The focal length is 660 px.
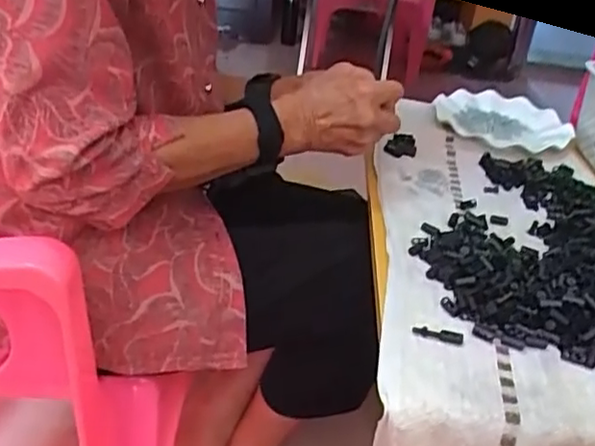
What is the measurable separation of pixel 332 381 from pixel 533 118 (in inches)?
18.92

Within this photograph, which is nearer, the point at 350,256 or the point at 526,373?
the point at 526,373

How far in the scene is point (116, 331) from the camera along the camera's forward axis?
0.638 m

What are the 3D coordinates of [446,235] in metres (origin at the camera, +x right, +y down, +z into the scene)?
(0.150, 0.013, 0.661)

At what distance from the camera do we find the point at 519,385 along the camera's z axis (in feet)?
1.621

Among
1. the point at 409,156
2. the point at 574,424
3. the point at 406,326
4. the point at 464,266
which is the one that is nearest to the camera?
the point at 574,424

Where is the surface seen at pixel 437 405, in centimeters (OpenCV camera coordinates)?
(10.0, 12.9, 46.7)

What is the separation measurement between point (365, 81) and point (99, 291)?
1.091 ft

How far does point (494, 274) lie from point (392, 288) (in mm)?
94

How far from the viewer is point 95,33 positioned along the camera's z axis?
51.3cm

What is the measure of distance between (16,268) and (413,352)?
329 millimetres

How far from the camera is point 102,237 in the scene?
0.629m

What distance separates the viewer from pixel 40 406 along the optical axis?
2.983ft

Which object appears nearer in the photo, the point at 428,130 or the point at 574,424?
the point at 574,424

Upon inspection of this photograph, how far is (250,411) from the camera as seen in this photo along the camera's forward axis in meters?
0.815

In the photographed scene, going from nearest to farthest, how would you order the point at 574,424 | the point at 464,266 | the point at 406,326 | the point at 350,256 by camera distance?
the point at 574,424 < the point at 406,326 < the point at 464,266 < the point at 350,256

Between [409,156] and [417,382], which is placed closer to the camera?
[417,382]

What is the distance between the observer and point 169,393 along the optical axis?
73.2cm

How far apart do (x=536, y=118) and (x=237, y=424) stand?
0.594 metres

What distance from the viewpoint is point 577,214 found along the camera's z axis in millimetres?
721

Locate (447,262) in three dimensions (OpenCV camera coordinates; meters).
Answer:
(0.139, 0.037, 0.611)

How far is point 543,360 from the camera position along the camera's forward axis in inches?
20.55

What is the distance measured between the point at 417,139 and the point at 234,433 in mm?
436
